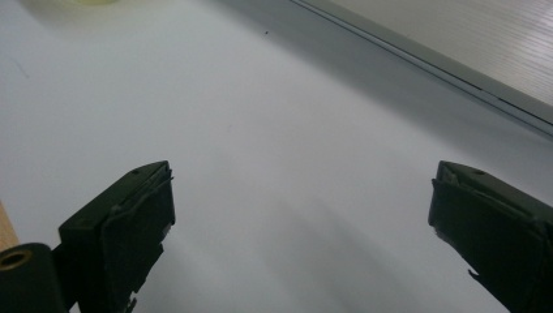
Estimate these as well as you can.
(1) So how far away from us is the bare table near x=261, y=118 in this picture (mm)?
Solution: Looks like 176 millimeters.
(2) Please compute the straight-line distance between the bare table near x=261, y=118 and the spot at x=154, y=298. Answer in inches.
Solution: Roughly 4.3 inches.
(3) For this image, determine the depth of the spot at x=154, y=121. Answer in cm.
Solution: About 17.7 centimeters.
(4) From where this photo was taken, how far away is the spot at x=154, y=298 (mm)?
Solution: Somewhere near 125 millimeters.
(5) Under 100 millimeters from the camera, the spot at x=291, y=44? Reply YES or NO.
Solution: NO
